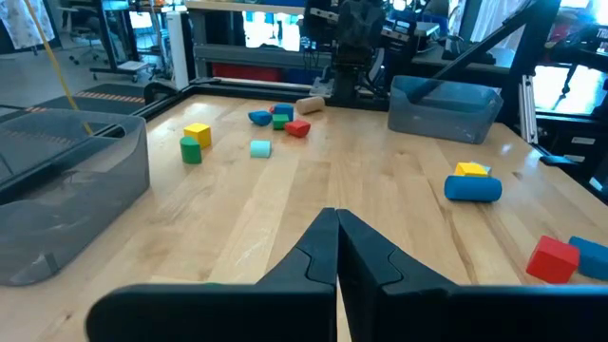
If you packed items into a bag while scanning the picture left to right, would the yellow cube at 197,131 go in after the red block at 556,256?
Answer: No.
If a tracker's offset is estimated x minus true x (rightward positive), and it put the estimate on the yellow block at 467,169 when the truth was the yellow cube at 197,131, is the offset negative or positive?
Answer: Positive.
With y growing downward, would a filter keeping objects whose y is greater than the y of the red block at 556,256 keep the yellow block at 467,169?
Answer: No.
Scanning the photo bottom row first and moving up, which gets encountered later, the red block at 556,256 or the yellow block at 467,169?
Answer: The yellow block.
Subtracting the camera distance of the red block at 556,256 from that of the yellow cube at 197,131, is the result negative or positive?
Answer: Positive.
